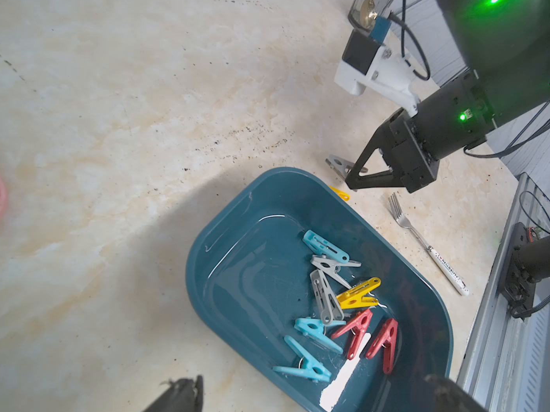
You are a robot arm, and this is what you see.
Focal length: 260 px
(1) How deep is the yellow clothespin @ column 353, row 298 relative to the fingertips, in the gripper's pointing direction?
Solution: 6.3 in.
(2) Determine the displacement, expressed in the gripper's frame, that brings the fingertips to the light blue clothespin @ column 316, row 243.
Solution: 0.5 in right, then 2.0 in down, then 7.5 in forward.
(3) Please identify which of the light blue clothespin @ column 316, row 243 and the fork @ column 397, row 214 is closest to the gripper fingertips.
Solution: The light blue clothespin.
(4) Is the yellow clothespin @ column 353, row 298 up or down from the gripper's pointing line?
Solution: Down.
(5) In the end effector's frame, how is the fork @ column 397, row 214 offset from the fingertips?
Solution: 5.4 in right, then 2.5 in down, then 11.7 in forward.
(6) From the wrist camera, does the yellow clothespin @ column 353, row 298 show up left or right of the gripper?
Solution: Right.
